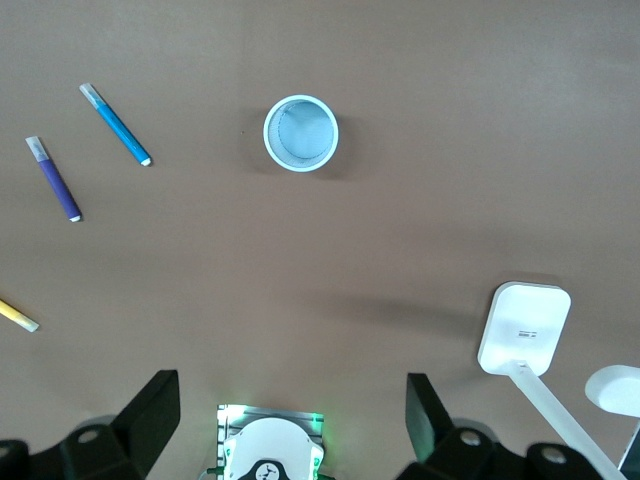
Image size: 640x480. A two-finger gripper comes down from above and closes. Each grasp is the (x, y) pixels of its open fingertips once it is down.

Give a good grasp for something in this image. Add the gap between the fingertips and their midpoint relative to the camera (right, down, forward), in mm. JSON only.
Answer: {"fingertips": [[320, 170], [323, 96]], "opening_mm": 90, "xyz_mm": [-1, -135, 488]}

